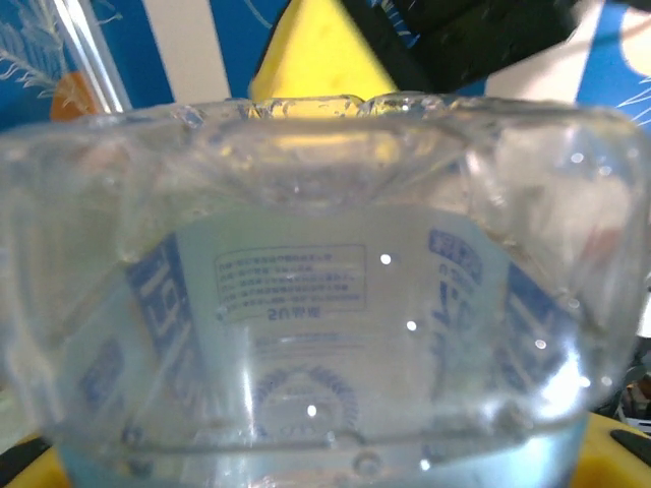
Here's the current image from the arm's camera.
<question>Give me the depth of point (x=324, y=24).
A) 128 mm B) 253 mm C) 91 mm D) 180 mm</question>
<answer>A) 128 mm</answer>
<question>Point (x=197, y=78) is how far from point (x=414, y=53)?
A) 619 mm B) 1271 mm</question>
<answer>A) 619 mm</answer>
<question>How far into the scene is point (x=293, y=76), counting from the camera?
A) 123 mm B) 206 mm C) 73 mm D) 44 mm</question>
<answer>A) 123 mm</answer>
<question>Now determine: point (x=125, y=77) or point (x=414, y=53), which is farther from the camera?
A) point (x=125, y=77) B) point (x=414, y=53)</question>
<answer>A) point (x=125, y=77)</answer>
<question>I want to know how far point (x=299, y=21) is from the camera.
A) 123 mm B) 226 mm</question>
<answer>A) 123 mm</answer>
